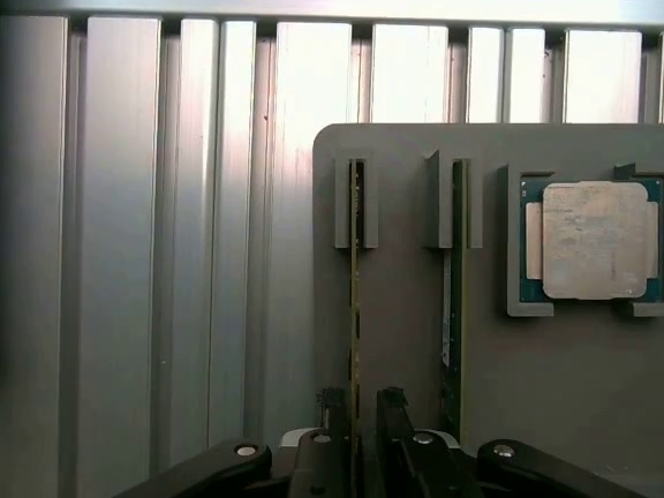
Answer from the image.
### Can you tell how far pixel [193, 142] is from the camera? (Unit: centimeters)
18.9 centimeters.

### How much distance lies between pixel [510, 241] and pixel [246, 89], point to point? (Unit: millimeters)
122 millimeters.

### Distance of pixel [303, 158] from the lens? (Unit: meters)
0.187 meters.

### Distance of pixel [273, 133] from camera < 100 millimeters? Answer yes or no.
No.

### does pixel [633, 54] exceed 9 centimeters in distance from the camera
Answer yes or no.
Yes.

